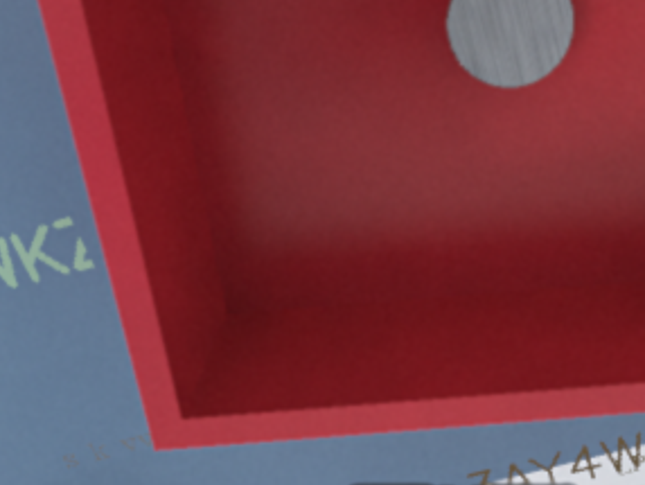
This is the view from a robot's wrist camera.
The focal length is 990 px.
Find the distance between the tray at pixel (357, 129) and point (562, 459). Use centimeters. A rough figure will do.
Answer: Estimated: 9 centimeters.
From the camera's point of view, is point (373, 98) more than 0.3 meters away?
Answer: no
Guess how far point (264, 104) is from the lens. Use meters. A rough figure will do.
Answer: That's 0.19 meters.
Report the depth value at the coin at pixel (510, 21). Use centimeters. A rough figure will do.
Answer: About 17 centimeters.
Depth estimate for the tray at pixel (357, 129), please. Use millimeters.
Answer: 188 millimeters.
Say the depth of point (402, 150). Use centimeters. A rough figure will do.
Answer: Approximately 19 centimeters.
